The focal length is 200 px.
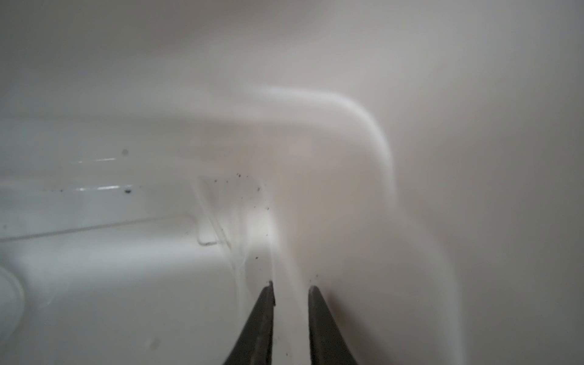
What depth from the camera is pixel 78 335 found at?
0.108 meters

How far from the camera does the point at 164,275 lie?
0.124 meters

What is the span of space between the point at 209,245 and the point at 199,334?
0.052 m

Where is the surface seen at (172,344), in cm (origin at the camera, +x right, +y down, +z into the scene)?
(-7.2, 9.2, 12.3)

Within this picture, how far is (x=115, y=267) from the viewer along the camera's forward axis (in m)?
0.116

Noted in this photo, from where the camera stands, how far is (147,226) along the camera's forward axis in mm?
122

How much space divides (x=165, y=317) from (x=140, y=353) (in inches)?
0.79

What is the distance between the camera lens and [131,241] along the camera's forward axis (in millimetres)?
119

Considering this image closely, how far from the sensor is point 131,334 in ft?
0.382

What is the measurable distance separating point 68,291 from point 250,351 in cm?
11.6

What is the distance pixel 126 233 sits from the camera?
118mm

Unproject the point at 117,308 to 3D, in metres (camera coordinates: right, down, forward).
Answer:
(-0.098, 0.067, 0.115)

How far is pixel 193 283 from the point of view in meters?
0.130

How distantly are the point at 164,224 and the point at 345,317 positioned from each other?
112 millimetres

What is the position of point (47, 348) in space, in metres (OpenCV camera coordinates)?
(-0.123, 0.079, 0.104)

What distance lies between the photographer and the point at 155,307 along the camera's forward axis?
0.121 meters
